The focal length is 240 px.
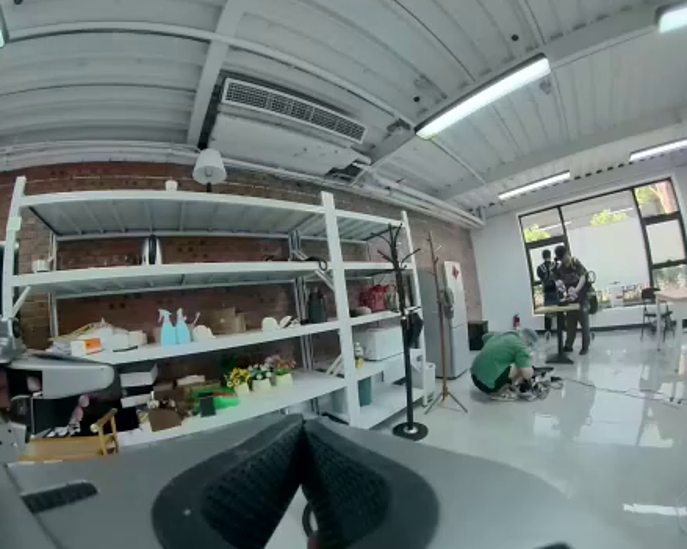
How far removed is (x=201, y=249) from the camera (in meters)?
1.666

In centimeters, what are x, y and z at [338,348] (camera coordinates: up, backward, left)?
(-76.4, -237.5, 3.9)

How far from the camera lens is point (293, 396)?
1.307 metres

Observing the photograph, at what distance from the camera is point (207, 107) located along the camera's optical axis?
137.2 cm

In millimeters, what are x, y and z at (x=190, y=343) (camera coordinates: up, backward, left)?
(-336, -996, 766)

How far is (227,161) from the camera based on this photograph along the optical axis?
177.2 centimetres

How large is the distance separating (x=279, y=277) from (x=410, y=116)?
2.025 m

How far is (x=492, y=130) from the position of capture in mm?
2417

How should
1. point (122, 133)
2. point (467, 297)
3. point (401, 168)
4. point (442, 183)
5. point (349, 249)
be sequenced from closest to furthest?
point (122, 133) → point (349, 249) → point (401, 168) → point (442, 183) → point (467, 297)

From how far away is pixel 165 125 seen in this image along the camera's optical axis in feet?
5.035

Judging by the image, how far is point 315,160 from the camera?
2168 mm

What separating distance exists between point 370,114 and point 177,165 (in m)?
1.804

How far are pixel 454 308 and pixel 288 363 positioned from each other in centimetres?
226.5

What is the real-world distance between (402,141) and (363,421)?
8.691ft

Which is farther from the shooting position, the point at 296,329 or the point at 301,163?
the point at 301,163

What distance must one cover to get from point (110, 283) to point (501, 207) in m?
6.261

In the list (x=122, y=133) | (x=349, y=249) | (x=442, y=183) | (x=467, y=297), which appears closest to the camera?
(x=122, y=133)

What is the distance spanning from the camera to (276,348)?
6.376ft

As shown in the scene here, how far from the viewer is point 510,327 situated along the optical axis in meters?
4.538

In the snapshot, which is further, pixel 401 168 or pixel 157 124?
pixel 401 168

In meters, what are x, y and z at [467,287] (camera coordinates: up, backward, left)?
(-0.218, -4.718, -2.578)

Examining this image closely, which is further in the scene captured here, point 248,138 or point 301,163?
point 301,163

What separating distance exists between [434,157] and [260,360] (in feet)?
10.440
